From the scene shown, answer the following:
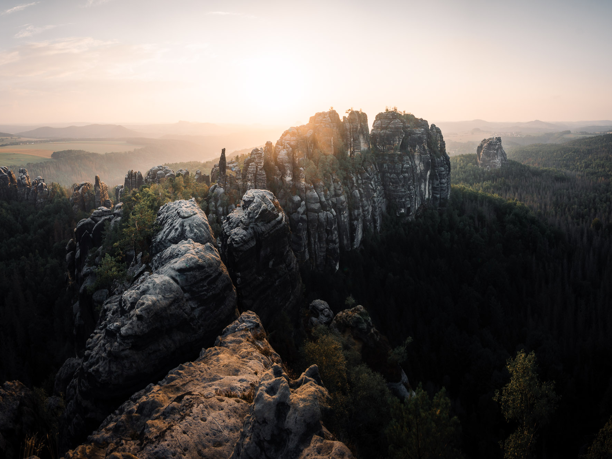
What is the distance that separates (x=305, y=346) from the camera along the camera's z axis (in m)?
30.8

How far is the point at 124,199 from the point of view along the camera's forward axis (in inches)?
1896

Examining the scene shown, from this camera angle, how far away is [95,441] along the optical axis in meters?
13.0

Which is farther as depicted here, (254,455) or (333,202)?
(333,202)

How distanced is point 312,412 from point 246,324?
10.4 meters

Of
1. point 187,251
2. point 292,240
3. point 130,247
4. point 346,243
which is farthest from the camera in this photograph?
point 346,243

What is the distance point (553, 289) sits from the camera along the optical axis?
76.9m

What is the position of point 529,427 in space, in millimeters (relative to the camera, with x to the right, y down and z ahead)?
(19672, 17458, 26782)

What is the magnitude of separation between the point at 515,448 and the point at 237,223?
3254cm

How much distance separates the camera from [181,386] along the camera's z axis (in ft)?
50.7

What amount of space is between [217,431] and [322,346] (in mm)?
17161

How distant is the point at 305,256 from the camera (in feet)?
191

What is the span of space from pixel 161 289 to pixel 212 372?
6653 mm

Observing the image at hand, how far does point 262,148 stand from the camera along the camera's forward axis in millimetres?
60162

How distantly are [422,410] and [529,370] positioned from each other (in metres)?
14.8

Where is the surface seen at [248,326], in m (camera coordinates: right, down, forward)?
(-4.23, 7.06, 21.60)

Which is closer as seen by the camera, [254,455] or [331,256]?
[254,455]

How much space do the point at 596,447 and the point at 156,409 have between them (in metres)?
31.6

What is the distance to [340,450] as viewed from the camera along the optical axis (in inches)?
450

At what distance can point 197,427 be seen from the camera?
42.4 feet

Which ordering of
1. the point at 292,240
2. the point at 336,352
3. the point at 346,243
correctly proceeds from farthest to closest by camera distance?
the point at 346,243 → the point at 292,240 → the point at 336,352

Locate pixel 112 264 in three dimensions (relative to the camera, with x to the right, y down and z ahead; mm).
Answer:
(-20552, 3691, 31007)

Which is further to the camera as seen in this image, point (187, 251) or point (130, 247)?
point (130, 247)
